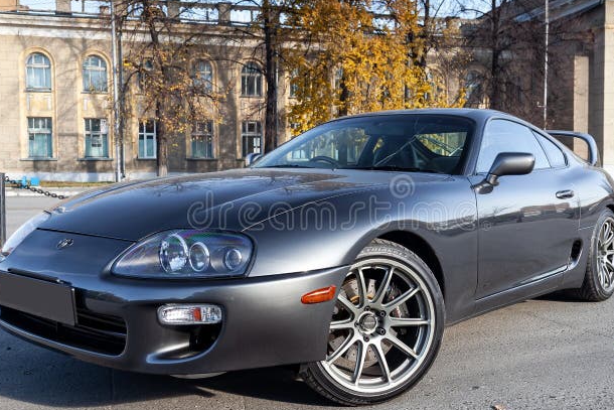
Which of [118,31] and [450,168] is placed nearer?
[450,168]

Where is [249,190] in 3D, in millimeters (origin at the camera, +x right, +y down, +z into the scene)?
(-270, -66, 3033)

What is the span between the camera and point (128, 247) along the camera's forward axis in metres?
2.66

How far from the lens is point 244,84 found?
37348 millimetres

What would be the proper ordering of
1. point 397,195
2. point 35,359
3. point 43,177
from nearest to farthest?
point 397,195, point 35,359, point 43,177

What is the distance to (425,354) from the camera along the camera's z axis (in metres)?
3.01

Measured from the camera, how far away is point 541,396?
9.91ft

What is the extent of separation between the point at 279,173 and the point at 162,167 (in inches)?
1100

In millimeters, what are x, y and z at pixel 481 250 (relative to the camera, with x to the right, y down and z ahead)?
(937, 243, 3408)

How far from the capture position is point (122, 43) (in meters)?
34.0

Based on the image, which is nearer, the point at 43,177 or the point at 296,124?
the point at 296,124

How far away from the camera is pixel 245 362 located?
2572 mm

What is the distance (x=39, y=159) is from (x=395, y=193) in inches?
1380

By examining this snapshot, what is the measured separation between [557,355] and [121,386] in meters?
2.40

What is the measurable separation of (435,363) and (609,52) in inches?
1420

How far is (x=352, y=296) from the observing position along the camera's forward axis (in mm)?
2898

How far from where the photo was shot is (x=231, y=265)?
254 centimetres

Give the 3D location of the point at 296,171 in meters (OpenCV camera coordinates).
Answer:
(-0.06, -0.19, 3.73)

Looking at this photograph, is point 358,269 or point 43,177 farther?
point 43,177

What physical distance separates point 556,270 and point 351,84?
50.9 ft

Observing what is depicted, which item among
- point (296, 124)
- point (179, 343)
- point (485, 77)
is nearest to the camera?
point (179, 343)

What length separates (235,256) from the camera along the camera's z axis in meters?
2.55

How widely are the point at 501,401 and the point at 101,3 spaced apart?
33273 mm
